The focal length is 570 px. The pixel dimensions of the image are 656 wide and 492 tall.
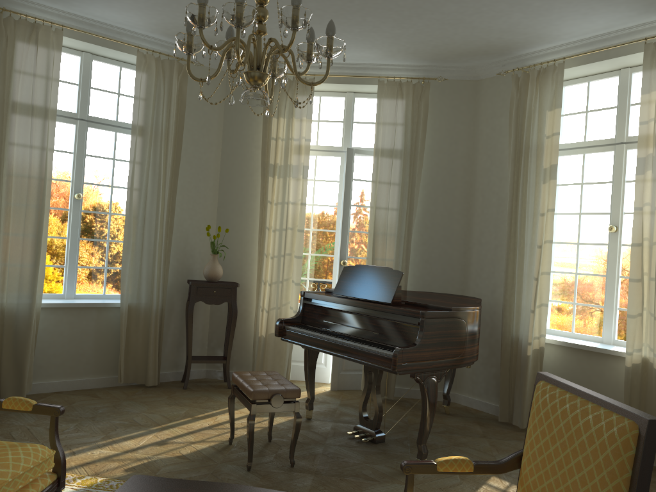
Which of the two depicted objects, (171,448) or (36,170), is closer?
(171,448)

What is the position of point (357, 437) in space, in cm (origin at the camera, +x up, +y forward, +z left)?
(-156, 463, -24)

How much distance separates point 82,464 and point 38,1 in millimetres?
4019

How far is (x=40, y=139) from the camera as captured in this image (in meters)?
5.14

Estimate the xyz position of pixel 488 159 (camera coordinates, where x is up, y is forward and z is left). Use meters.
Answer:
(0.91, 5.98, -1.69)

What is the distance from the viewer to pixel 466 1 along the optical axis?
14.9 feet

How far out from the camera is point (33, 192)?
16.8ft

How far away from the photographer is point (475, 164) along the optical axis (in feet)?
20.0

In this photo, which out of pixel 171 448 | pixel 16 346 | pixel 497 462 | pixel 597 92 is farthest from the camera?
pixel 597 92

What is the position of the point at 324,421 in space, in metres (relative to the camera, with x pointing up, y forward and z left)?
(-1.58, 5.10, 0.03)

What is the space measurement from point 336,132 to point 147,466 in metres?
4.20

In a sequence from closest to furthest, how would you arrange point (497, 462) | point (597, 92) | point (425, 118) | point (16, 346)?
point (497, 462) → point (16, 346) → point (597, 92) → point (425, 118)

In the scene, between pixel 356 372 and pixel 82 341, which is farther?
pixel 356 372

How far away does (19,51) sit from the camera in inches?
198

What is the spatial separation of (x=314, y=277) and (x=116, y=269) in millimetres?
2186

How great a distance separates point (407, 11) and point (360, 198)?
7.10 feet

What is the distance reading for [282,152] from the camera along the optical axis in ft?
20.4

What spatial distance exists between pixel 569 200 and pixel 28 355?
5.27 metres

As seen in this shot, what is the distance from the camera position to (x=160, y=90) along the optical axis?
19.1 ft

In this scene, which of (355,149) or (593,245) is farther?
(355,149)

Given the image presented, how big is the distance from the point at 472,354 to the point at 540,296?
1266 mm

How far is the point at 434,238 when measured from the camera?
6184 mm

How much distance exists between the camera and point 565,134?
223 inches
